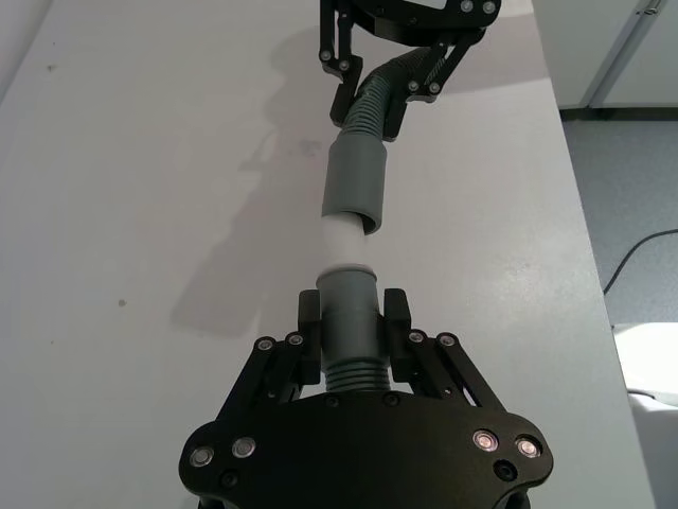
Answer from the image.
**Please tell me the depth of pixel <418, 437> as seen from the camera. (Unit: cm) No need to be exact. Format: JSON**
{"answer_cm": 9}

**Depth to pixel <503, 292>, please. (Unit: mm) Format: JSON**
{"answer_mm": 260}

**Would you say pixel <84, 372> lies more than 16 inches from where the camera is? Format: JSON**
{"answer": false}

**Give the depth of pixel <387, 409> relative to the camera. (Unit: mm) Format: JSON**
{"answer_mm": 100}

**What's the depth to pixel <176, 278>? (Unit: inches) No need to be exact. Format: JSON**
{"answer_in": 11}

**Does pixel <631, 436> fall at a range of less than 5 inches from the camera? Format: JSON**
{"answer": false}

